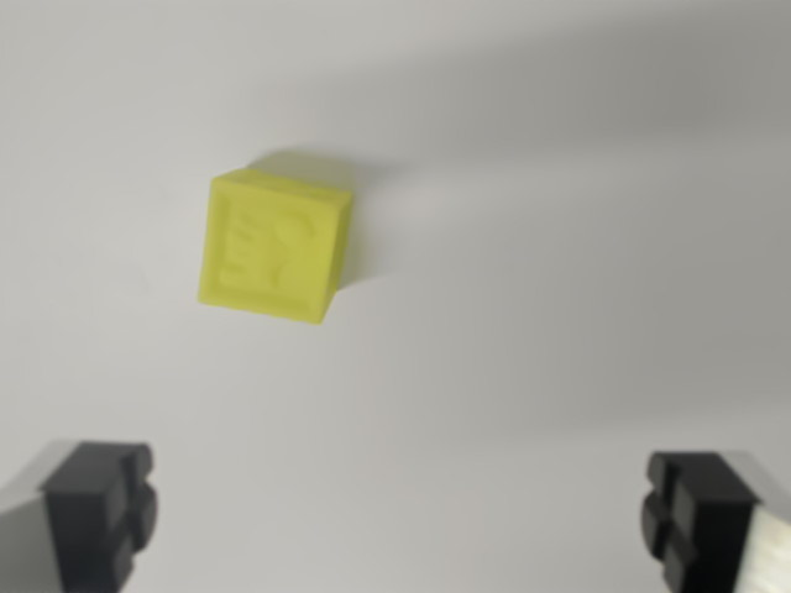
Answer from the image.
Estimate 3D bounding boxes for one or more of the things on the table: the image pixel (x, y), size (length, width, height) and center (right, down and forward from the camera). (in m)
1. yellow cube: [276, 245], [0.058, 0.056, 0.052], [-0.052, -0.026, 0.295] m

